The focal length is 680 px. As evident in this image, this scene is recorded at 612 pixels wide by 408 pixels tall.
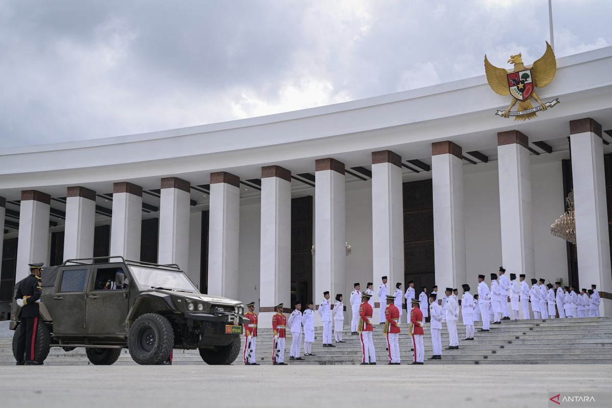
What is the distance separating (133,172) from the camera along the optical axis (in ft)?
95.8

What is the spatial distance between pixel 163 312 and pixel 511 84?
15.4 meters

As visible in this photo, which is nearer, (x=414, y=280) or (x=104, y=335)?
(x=104, y=335)

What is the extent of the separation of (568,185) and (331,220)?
9686mm

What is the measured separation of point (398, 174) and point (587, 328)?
35.3 feet

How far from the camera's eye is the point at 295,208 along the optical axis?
3366cm

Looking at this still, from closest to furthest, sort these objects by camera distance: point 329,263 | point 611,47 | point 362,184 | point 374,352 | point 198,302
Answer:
point 198,302 < point 374,352 < point 611,47 < point 329,263 < point 362,184

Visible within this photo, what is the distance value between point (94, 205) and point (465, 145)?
16.8m

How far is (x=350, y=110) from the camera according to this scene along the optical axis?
82.1ft

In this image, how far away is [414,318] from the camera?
1430 centimetres

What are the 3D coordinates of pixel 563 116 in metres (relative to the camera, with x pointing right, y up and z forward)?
(8.39, 2.85, 22.03)

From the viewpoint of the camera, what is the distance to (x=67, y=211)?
1192 inches

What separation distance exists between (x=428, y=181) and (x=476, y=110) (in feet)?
26.5

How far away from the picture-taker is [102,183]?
30.0m

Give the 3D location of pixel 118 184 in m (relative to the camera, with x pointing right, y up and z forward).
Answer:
(-8.22, 0.84, 29.70)

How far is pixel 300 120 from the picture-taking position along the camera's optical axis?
2597 centimetres

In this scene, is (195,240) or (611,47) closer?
(611,47)

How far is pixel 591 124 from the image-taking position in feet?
72.4

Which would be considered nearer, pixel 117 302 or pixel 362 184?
pixel 117 302

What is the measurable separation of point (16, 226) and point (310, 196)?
1753 centimetres

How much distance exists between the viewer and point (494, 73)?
72.4ft

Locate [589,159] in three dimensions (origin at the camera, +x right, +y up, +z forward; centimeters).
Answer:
(915, 144, 2186)

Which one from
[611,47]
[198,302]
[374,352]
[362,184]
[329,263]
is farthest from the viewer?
[362,184]
